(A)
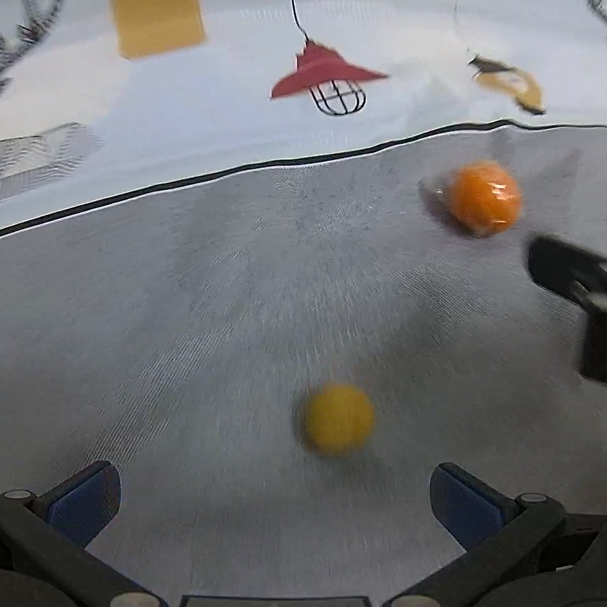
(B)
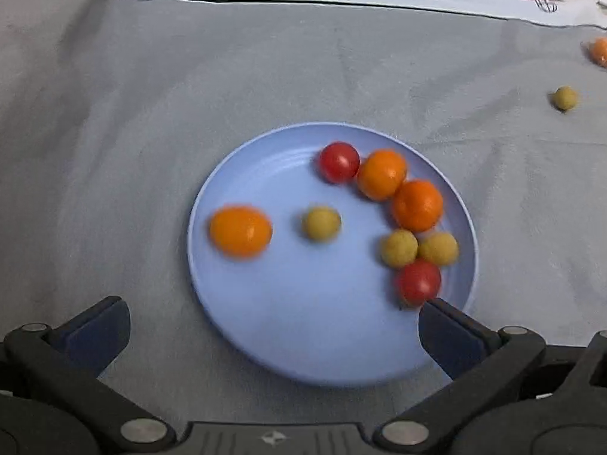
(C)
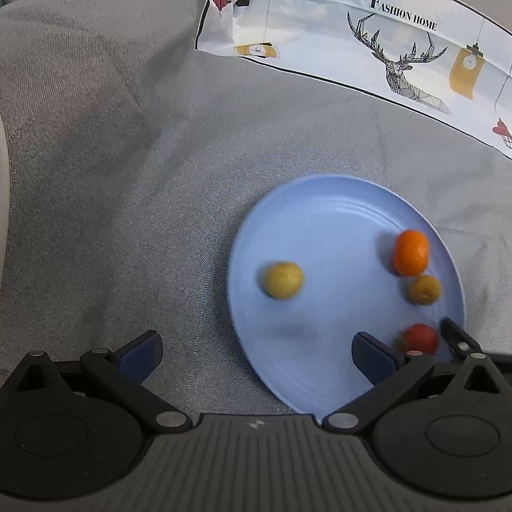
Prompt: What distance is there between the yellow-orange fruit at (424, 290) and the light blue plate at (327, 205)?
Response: 10.6 cm

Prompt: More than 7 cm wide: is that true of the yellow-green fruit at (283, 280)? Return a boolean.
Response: false

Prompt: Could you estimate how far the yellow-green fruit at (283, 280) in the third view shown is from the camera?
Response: 19.5 cm

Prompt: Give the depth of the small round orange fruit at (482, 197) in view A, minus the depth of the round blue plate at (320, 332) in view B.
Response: -6.1 cm

